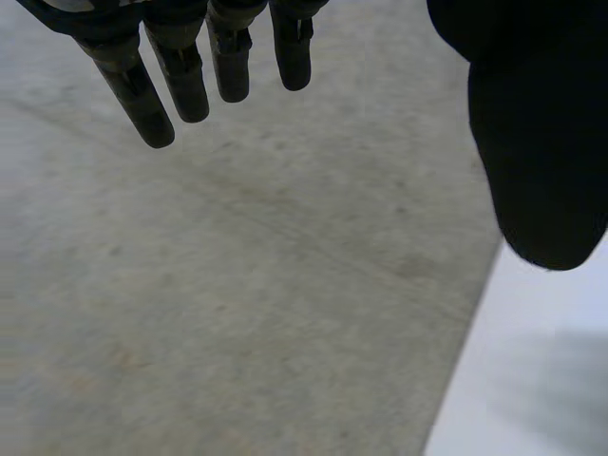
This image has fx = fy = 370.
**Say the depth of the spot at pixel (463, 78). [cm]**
58.9

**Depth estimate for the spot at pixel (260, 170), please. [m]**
0.548

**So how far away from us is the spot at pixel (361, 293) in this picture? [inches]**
20.3

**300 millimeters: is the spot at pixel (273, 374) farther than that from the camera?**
Yes

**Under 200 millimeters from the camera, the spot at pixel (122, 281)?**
No

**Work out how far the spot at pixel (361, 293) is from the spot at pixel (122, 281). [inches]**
13.0

